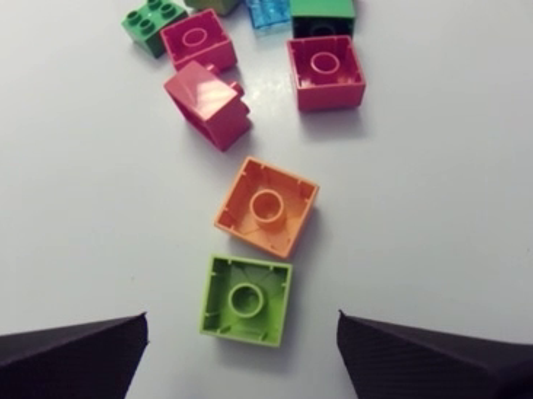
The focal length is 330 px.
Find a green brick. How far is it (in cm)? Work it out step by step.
Position in the image: (249, 283)
Edges: (205, 293), (286, 306)
Size in pixels = √((286 − 205)² + (306 − 293)²) = 82 px
True size ≈ 3.2 cm
Depth = focal length × true size / size in pixels = 330 × 3.2 / 82 = 12.9 cm
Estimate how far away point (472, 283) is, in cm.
12.7
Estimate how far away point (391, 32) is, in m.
0.153
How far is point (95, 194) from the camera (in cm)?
16.8
